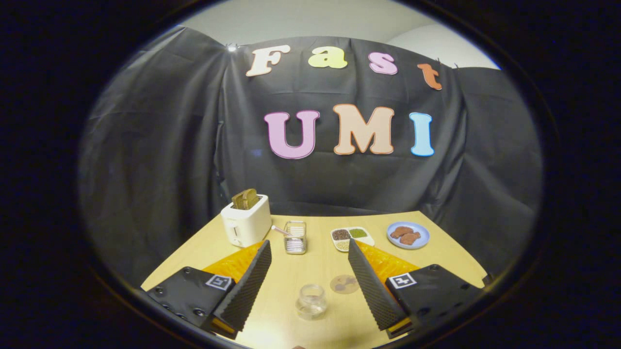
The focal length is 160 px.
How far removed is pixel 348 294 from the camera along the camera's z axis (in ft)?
0.998

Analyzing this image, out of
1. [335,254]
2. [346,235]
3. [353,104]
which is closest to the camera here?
[335,254]

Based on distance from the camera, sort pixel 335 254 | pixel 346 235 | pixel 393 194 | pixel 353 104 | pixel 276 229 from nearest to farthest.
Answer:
pixel 276 229, pixel 335 254, pixel 346 235, pixel 353 104, pixel 393 194

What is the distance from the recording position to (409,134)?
76.9cm

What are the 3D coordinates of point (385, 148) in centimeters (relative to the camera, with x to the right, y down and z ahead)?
(38.7, -20.5, 79.1)

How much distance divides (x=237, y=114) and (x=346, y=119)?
59.6 centimetres

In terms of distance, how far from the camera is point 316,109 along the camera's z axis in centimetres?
74.9

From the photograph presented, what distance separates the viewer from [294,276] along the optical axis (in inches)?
14.65

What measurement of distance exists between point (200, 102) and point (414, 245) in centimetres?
124.5

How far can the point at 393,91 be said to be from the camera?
0.704 m

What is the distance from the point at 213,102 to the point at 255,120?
305 mm

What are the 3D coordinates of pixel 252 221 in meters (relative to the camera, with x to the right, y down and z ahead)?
(-0.194, 0.144, 0.454)

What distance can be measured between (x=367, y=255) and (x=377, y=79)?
1.000m

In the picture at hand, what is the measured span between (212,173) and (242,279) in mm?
874

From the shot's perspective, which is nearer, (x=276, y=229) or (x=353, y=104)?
(x=276, y=229)

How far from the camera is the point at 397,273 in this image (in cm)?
7.6

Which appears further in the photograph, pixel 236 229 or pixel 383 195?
pixel 383 195

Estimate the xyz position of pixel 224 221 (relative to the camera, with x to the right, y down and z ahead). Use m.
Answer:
(-0.286, 0.147, 0.433)

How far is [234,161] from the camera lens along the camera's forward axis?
801 millimetres

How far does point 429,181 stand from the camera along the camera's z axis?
0.804m

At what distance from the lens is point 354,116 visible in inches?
29.67

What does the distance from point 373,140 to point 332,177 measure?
31.8 cm
